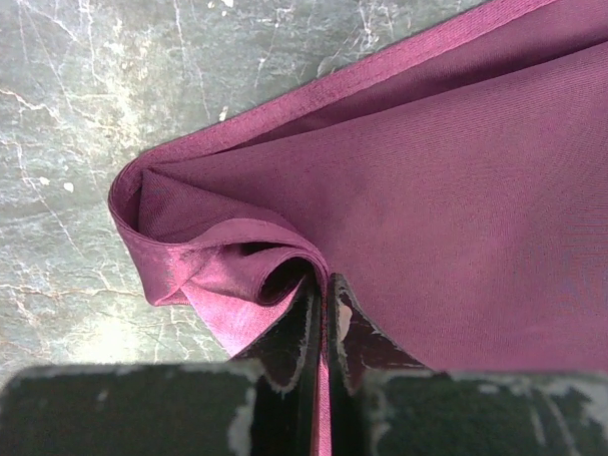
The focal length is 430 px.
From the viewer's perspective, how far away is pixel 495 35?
0.130 meters

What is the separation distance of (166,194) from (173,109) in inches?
1.08

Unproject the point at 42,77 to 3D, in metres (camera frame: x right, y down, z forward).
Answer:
(-0.075, -0.043, 0.128)

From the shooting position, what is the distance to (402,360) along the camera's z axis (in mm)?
78

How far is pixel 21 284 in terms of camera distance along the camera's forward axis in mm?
160

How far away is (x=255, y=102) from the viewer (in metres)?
0.136

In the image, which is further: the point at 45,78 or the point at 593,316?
the point at 593,316

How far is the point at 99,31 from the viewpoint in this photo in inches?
4.87

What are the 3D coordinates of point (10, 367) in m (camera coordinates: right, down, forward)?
(-0.117, 0.056, 0.178)

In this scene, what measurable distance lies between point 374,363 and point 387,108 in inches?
3.54

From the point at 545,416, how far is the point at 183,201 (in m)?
0.130

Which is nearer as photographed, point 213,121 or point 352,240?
point 213,121

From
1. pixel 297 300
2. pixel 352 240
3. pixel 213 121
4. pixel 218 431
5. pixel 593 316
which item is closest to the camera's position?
pixel 218 431

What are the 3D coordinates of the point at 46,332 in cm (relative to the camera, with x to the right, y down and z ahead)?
(-9.9, 4.0, 17.1)

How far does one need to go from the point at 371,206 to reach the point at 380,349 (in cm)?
7.8

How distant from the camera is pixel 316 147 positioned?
5.58 inches

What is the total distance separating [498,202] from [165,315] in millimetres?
134

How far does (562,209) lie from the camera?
6.26 inches

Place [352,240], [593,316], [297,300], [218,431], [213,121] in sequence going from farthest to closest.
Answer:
[593,316] → [352,240] → [213,121] → [297,300] → [218,431]

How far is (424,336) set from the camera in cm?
18.6

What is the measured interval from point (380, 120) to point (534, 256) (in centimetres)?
8.8

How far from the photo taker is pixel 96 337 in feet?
0.572
